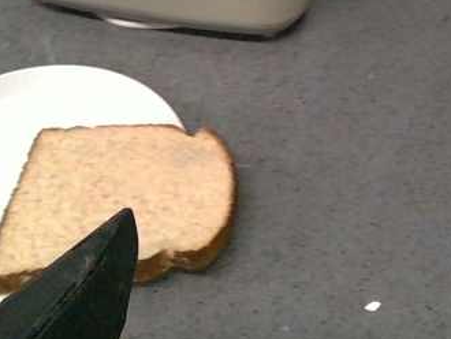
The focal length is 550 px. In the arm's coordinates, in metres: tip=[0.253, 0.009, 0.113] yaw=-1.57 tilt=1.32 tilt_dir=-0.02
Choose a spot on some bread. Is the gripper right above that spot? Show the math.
Bread: at (84, 174)
Spot straight below the gripper: below the image
Gap right in the image ≈ -0.125 m
Gap up in the image ≈ 0.148 m
Image right, in the arm's axes = (cos(yaw), sin(yaw)) = (cos(-1.57), sin(-1.57)) = (0.001, -1.000)
Image up, in the arm's axes = (-sin(yaw), cos(yaw)) = (1.000, 0.001)
Move = gap right × image right + gap up × image up = -0.125 × (0.001, -1.000) + 0.148 × (1.000, 0.001) = (0.148, 0.125) m
Target = tip + move = (0.253, 0.009) + (0.148, 0.125) = (0.401, 0.134) m
Length of the move = √(0.148² + 0.125²) = 0.194 m
Lined up (within 0.02 m)? 0.194 ≥ 0.02, so no
